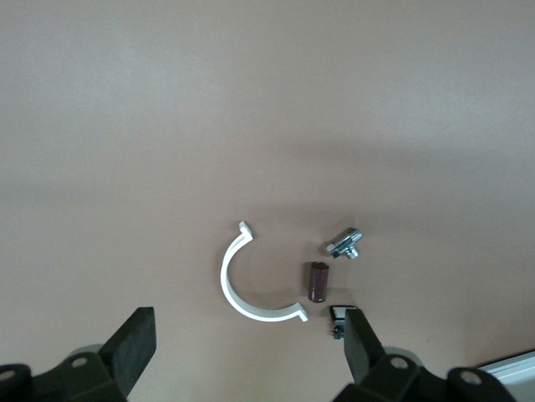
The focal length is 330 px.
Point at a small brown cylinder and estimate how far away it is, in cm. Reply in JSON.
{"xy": [318, 268], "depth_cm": 51.9}
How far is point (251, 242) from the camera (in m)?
0.523
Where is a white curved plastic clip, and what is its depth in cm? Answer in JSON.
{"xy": [270, 316], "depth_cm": 54.3}
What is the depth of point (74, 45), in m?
0.434
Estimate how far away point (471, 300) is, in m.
0.577
